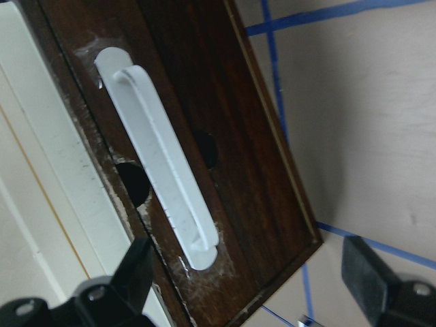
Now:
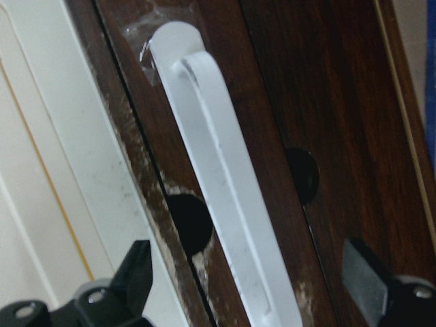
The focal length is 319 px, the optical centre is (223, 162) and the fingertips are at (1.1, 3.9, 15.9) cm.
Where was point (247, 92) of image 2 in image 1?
[164, 94]
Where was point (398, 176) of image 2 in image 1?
[267, 149]
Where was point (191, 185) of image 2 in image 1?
[132, 156]
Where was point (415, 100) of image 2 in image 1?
[270, 100]
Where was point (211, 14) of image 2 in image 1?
[135, 43]
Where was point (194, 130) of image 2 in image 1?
[131, 117]
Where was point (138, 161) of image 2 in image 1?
[93, 140]
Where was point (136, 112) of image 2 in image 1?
[89, 106]
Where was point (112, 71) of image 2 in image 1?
[69, 78]
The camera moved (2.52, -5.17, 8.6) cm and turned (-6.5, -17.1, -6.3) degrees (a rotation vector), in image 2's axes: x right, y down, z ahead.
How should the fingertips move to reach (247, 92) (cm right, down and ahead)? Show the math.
Match in image 1: (164, 94)
Lens distortion: small
Corrected for the turn = (164, 94) rotated by (6.5, 17.1, 6.3) degrees = (270, 55)
Shift in y = 55 - 92 = -37 px
Pixels from centre = 55 - 162 = -107 px
Depth = (focal length * move down - pixels from centre * move ahead) / shift = (319 * (-5.17) - (-107) * 8.6) / (-37) = (-1649.23 - (-920.2)) / (-37) = -729.03 / (-37) = 19.7 cm
Right of the camera = (x - centre x) * depth / focal length = (247 - 223) * 19.7 / 319 = 1.5 cm
Down from the camera = (y - centre y) * depth / focal length = (92 - 162) * 19.7 / 319 = -4.3 cm
Offset = (right, down, depth) - fingertips = (1.5, -4.3, 19.7) - (1.1, 3.9, 15.9) = (0.4, -8.2, 3.8) cm
Between the fingers? no
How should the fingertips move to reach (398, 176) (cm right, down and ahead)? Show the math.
Match in image 1: (267, 149)
Lens distortion: small
Corrected for the turn = (267, 149) rotated by (6.5, 17.1, 6.3) degrees = (376, 120)
Shift in y = 120 - 176 = -56 px
Pixels from centre = 120 - 162 = -42 px
Depth = (focal length * move down - pixels from centre * move ahead) / shift = (319 * (-5.17) - (-42) * 8.6) / (-56) = (-1649.23 - (-361.2)) / (-56) = -1288.03 / (-56) = 23.0 cm
Right of the camera = (x - centre x) * depth / focal length = (398 - 223) * 23.0 / 319 = 12.6 cm
Down from the camera = (y - centre y) * depth / focal length = (176 - 162) * 23.0 / 319 = 1.0 cm
Offset = (right, down, depth) - fingertips = (12.6, 1.0, 23.0) - (1.1, 3.9, 15.9) = (11.5, -2.9, 7.1) cm
Between the fingers? no
